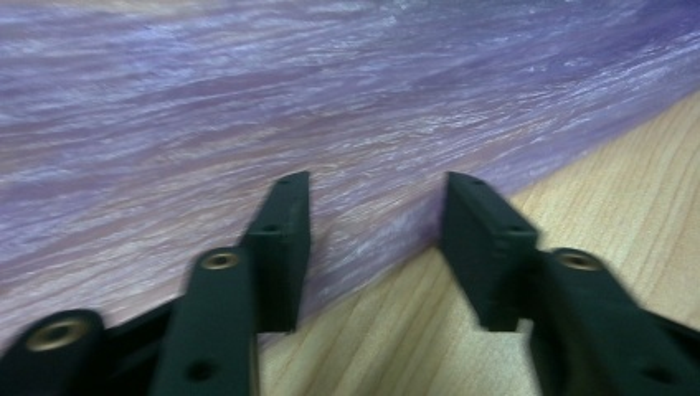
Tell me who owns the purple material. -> Can't tell from the photo.
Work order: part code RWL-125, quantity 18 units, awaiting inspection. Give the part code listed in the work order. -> The part code is RWL-125.
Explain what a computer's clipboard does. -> It temporarily holds copied or cut data so that it can be pasted elsewhere.
please estimate depth for the surface at (383,121)
Tell me briefly. -> 11.6 centimeters, roughly.
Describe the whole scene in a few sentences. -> A sheet of thin, wrinkled, translucent purple material, which looks like plastic, stretches across a surface with a light wood grain. Two dark gripper fingers reach in from the bottom of the view, one on the left and one on the right. The purple colour is deeper toward the upper right.
Depth to the crinkled purple plastic bag located at (248,106), please. Tell me briefly. -> Looks like 12.2 centimeters.
In this image, is the surface at (448,286) over 20 centimeters away from the camera? -> no
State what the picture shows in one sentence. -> It shows a dark two-fingered gripper over a crinkled, translucent purple sheet of material on a light wood-grain surface.
